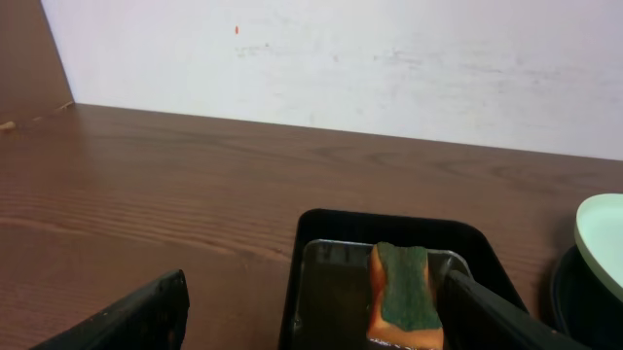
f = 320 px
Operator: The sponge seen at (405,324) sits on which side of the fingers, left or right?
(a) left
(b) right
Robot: b
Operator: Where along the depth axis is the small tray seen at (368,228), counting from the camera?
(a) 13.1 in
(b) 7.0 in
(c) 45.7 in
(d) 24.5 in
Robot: a
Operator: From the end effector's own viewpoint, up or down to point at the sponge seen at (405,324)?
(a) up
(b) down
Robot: b
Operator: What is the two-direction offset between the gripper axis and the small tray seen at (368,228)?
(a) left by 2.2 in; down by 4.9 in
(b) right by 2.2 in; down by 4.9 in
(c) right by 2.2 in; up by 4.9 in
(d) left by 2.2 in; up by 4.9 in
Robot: b
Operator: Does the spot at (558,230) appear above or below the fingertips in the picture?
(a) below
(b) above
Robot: b
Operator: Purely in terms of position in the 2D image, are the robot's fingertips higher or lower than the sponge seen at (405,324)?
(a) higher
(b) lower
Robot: a
